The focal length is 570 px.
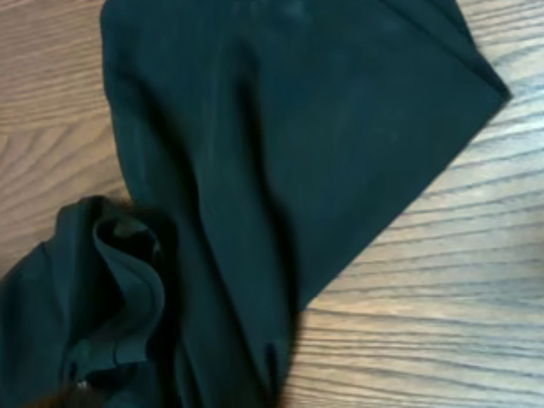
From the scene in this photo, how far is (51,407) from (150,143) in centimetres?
27.3

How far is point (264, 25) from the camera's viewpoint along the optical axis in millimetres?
311

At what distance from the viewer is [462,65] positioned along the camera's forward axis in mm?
261

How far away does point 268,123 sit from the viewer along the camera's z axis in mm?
313

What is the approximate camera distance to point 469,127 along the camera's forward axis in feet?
0.868

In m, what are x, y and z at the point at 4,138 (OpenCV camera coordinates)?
(-0.197, -0.049, 0.465)

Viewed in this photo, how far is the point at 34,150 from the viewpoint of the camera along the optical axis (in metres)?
0.447

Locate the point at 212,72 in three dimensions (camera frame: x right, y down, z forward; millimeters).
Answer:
(-31, -73, 326)

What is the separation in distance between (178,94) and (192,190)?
0.211 ft

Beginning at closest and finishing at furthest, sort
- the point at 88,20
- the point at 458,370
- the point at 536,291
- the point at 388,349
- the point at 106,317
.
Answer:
the point at 536,291, the point at 458,370, the point at 388,349, the point at 106,317, the point at 88,20

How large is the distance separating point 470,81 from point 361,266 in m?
0.113

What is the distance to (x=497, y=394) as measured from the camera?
27.1cm

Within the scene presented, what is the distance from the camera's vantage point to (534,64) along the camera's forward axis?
0.250 meters

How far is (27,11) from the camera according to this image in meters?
0.440

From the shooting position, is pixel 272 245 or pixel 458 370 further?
pixel 272 245

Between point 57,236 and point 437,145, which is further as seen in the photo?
point 57,236

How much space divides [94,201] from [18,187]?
0.116 m

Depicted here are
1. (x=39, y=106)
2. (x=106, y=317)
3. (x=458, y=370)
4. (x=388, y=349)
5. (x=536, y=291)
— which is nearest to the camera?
(x=536, y=291)

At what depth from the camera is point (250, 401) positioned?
0.313 m

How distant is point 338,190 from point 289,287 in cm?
6.3

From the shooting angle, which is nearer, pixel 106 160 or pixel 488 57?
pixel 488 57

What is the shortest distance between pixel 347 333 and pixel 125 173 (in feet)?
0.549

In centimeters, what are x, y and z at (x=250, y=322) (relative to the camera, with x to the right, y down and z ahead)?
(-1.0, 6.4, 31.6)
